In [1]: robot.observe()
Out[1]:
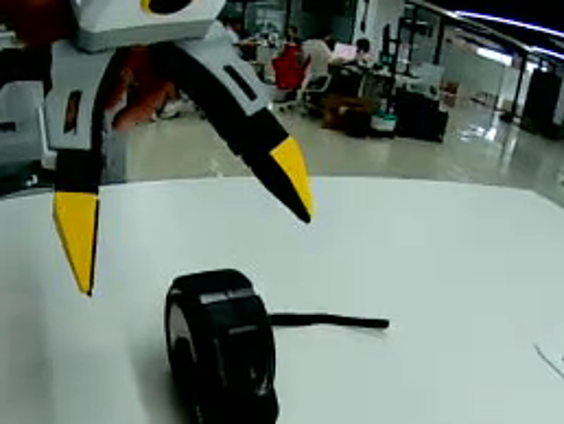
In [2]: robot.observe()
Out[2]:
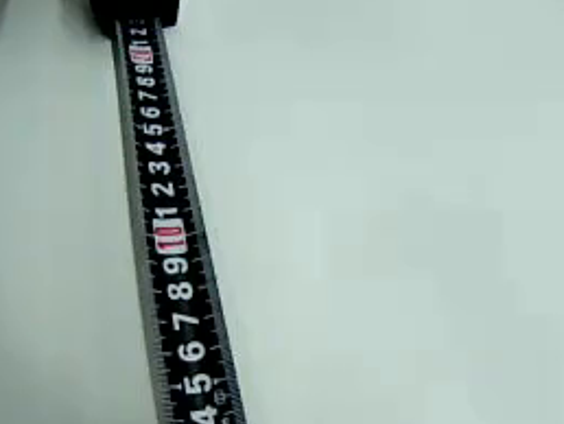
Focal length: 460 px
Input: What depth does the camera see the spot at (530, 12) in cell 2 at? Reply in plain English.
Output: Roughly 286 mm from the viewpoint.
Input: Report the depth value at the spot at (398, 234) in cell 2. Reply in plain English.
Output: Roughly 170 mm from the viewpoint.
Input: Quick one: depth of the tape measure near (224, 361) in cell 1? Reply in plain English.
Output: 216 mm or so.
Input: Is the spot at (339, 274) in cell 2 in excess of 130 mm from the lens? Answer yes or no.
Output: Yes
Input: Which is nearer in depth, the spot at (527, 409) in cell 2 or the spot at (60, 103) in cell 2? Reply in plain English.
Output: Closer: the spot at (527, 409) in cell 2
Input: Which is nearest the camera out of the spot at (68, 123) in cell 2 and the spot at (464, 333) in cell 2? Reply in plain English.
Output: That would be the spot at (464, 333) in cell 2.
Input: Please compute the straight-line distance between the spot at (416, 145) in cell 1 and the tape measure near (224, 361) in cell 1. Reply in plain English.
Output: That's roughly 4724 mm.
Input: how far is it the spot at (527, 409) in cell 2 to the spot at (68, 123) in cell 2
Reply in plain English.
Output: My estimate is 217 mm.
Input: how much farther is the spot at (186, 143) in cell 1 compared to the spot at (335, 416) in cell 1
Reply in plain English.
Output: Looks like 3312 mm.
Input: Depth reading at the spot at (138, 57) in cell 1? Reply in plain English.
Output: Its depth is about 259 mm.
